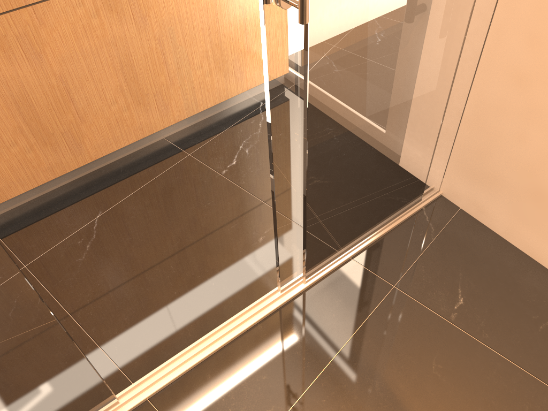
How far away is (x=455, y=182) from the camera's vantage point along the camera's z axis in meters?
2.26

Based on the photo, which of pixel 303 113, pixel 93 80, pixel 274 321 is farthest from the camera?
pixel 93 80

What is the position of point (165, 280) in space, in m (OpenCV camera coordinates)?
(-0.48, 0.33, 2.10)

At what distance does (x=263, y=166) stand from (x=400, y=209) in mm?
783

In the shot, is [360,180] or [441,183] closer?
[360,180]

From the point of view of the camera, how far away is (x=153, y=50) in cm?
234

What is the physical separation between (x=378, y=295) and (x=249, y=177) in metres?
0.93

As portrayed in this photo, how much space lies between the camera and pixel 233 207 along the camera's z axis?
7.80ft

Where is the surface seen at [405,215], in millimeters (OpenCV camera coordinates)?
(628, 47, 2269)

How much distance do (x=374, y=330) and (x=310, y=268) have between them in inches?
13.9

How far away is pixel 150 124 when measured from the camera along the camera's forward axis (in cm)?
259

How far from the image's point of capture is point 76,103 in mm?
2259

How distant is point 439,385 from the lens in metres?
1.74

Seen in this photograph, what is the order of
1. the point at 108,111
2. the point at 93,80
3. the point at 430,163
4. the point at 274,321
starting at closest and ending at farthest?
the point at 274,321
the point at 430,163
the point at 93,80
the point at 108,111

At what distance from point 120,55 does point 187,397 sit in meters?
1.56

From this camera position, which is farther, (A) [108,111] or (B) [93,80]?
(A) [108,111]

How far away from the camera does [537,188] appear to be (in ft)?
6.26

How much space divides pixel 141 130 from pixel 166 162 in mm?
213

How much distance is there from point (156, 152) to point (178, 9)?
78cm

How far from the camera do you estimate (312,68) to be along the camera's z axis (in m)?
1.28

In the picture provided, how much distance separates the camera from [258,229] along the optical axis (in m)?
2.27

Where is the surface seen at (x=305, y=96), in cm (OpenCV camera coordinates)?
(9, -31, 134)

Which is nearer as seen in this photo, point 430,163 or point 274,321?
point 274,321
